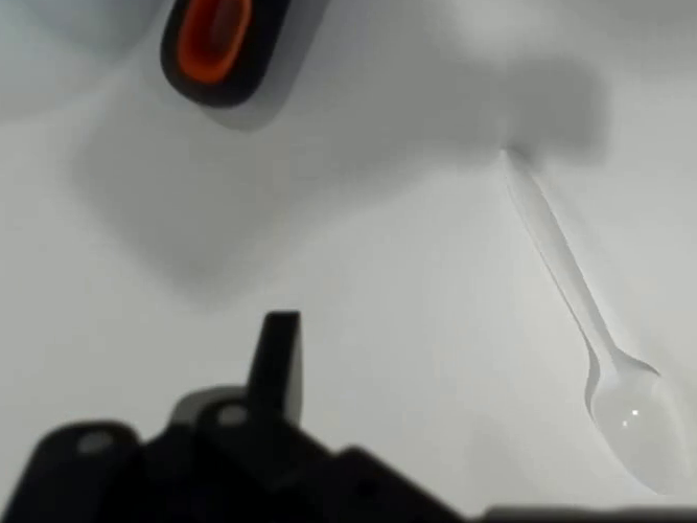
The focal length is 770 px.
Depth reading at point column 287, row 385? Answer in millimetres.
129
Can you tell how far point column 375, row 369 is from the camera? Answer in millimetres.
302
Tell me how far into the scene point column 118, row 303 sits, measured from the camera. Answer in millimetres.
307
